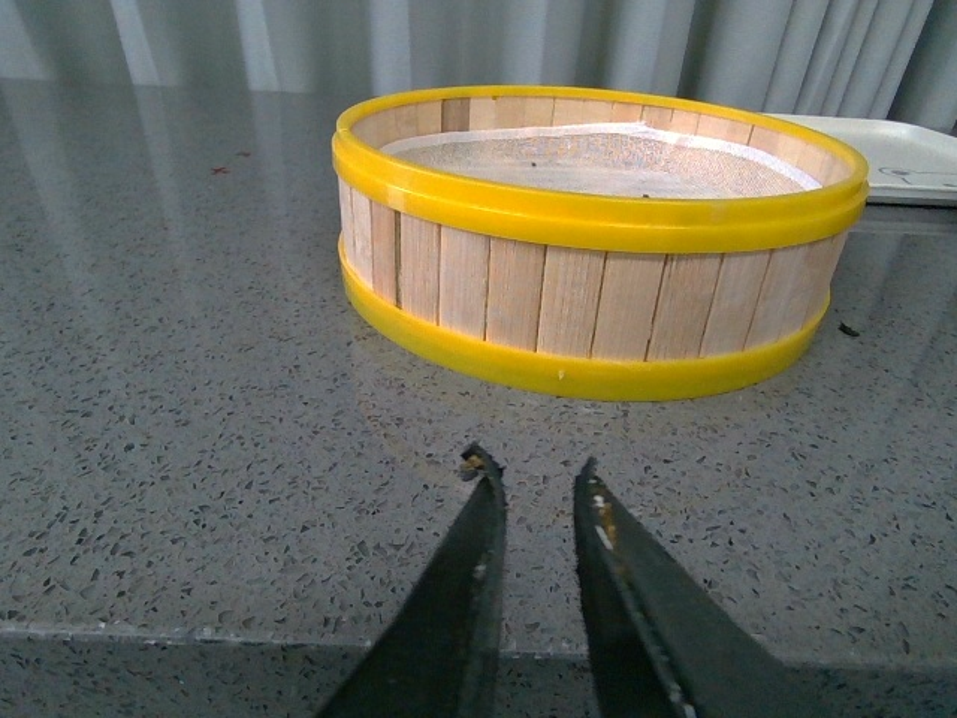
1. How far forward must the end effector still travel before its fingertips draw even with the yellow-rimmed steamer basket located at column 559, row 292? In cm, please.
9.1 cm.
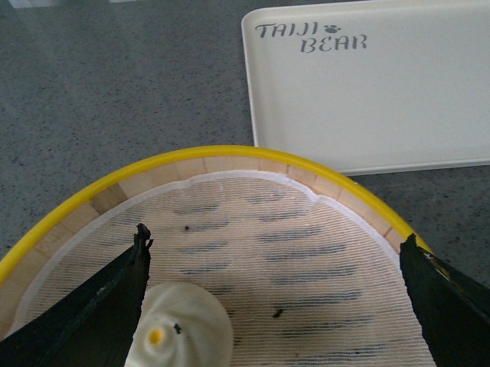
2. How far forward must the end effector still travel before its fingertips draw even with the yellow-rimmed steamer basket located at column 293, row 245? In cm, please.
6.6 cm.
